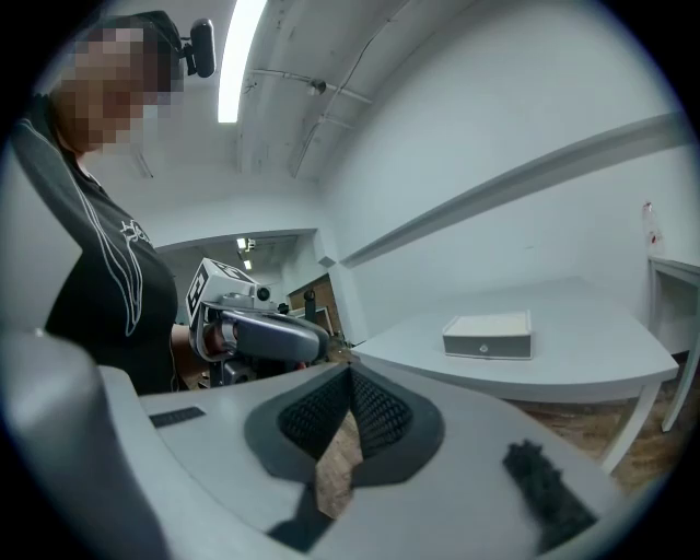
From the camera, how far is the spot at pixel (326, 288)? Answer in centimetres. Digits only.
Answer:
347.4
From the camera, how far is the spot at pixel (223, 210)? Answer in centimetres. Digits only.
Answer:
192.8
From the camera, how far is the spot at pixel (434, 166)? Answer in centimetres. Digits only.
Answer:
106.8
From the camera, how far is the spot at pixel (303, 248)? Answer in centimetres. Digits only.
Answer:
404.5
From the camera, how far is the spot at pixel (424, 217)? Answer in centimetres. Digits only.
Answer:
135.1
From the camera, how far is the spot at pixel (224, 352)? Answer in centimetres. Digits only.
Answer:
13.3
